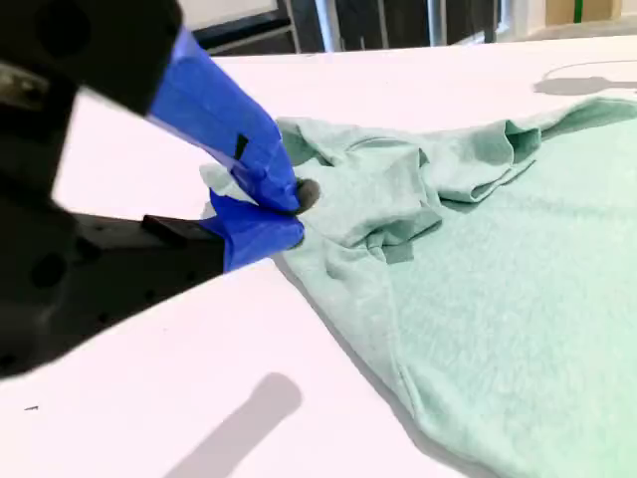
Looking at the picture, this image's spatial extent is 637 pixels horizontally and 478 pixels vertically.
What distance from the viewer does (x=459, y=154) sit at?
0.212 meters

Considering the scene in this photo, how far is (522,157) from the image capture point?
0.207m

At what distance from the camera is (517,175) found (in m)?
0.201

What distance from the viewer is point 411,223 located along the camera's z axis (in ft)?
0.574
